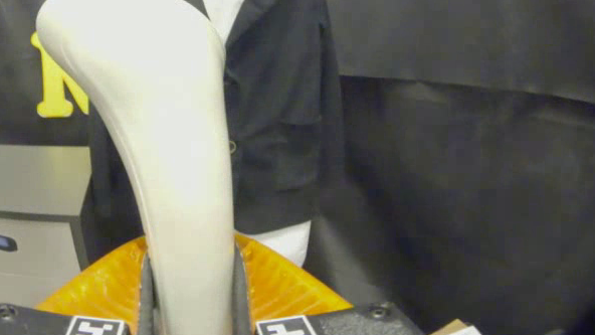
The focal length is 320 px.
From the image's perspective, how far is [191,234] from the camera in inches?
4.41

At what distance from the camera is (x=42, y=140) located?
2.427ft

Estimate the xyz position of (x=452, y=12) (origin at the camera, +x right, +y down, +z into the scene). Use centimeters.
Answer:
(37.2, -34.4, 57.1)

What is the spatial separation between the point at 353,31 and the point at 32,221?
878 millimetres

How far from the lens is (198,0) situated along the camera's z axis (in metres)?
0.400

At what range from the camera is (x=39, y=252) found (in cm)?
35.0

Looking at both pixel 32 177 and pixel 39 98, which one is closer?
pixel 32 177

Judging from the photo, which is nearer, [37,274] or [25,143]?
[37,274]

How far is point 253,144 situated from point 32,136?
0.725 meters

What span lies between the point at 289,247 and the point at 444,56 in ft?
1.827

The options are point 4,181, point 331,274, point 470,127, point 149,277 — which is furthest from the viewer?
point 331,274

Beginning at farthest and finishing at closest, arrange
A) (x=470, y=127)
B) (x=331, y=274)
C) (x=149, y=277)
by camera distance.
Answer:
(x=331, y=274) → (x=470, y=127) → (x=149, y=277)

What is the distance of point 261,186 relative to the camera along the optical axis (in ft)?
1.815

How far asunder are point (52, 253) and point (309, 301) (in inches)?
17.63

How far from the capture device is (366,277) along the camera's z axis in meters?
0.983

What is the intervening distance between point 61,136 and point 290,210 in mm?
719

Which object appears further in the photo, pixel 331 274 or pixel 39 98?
pixel 331 274

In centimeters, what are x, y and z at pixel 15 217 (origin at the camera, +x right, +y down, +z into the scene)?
(-35.9, 10.3, 30.8)

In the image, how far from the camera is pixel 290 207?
0.587 meters

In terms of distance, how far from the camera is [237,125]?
1.643ft

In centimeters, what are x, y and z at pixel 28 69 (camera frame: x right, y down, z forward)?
(-73.9, -28.8, 63.1)

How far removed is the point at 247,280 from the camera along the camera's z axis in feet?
0.364

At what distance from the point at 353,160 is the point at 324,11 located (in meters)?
0.549
